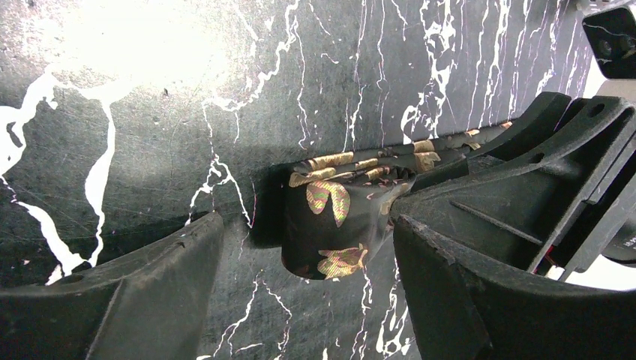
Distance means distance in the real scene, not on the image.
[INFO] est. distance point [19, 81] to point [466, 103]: 30cm
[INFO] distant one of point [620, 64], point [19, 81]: Point [620, 64]
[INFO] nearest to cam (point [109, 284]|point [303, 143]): Point [109, 284]
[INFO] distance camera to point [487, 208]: 17cm
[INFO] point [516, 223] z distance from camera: 17cm
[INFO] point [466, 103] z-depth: 29cm
